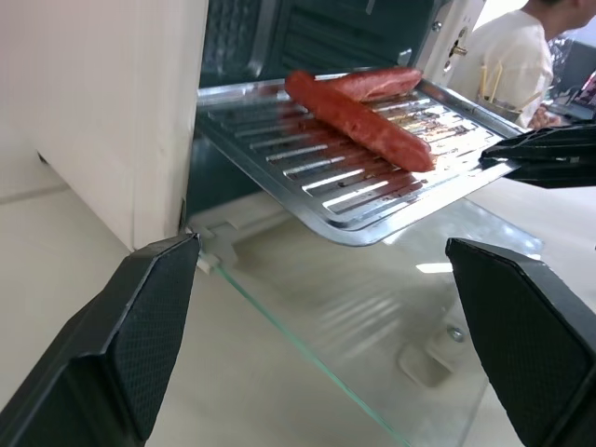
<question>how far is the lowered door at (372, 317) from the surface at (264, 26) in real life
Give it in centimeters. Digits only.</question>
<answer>32.0</answer>
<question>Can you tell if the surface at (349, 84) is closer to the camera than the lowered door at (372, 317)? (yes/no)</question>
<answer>no</answer>
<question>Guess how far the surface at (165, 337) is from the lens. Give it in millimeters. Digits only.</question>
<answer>74</answer>
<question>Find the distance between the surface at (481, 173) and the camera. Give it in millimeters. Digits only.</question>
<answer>214</answer>
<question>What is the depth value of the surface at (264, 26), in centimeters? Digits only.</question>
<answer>38.3</answer>
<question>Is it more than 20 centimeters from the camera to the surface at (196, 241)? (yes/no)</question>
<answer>no</answer>
